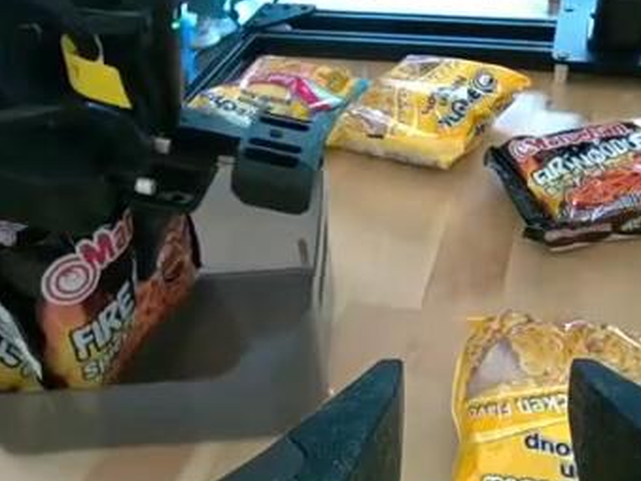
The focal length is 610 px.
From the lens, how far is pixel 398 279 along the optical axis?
15.30 inches

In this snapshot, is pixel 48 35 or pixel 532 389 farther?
pixel 532 389

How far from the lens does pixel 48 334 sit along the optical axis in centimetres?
28.1

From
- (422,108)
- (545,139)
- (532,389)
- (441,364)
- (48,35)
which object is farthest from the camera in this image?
(422,108)

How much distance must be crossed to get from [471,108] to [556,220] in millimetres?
138

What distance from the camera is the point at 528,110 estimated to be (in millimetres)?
512

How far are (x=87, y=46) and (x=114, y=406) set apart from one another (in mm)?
167

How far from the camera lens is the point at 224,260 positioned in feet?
1.367

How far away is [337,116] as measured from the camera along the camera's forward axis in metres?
0.488

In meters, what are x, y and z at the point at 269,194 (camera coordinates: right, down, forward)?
(-0.019, -0.019, 0.259)

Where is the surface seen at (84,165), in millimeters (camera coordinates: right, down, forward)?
(-78, -25, 225)

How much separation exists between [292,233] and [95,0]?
0.198 m

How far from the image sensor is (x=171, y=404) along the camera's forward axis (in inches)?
12.00

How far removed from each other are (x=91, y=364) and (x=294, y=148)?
13.6cm

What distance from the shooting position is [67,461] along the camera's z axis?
33.1 centimetres

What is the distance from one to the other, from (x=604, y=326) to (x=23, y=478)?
0.300 metres

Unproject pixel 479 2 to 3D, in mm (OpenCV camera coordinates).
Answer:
(176, -261, 667)

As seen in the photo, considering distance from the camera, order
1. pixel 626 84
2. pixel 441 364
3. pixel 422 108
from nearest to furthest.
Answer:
pixel 441 364 → pixel 422 108 → pixel 626 84

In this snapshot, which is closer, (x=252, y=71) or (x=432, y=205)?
(x=432, y=205)

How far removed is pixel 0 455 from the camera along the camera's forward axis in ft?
1.120

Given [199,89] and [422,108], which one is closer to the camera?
[422,108]

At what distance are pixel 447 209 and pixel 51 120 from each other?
0.907 feet

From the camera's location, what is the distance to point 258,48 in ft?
2.121
